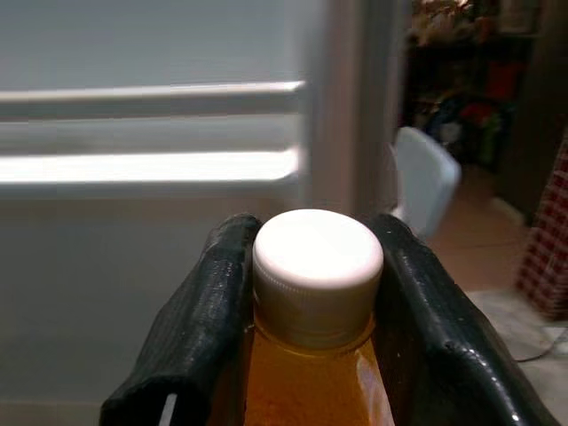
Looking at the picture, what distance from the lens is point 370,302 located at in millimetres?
72

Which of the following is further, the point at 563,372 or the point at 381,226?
the point at 563,372

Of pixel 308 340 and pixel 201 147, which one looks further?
pixel 201 147

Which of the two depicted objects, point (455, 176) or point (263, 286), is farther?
point (455, 176)

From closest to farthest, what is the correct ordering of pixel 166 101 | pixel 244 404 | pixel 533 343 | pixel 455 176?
pixel 244 404, pixel 166 101, pixel 455 176, pixel 533 343

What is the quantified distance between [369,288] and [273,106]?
0.486ft

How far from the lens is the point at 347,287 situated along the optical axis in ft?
0.22

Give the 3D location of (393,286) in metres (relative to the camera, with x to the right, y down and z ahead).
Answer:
(0.021, 0.015, 0.069)

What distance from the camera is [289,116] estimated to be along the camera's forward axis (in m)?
0.20

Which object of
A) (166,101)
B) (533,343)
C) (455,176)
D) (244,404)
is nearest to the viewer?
(244,404)

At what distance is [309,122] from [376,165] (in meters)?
0.06

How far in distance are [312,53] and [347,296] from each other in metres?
0.15

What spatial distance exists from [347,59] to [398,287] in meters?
0.15

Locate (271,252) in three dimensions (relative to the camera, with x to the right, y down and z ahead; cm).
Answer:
(-0.2, 0.9, 7.2)

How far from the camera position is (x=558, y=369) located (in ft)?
3.35

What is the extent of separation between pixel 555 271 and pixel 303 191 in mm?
1267

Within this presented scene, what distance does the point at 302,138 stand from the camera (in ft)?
0.66

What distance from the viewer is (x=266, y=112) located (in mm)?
200

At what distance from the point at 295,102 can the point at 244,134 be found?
3.5 centimetres

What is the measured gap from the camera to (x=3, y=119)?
0.645 feet

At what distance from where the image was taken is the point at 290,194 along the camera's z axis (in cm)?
21.0

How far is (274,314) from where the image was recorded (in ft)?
0.24

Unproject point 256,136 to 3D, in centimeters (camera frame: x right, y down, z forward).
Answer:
(-1.5, -4.2, 20.7)
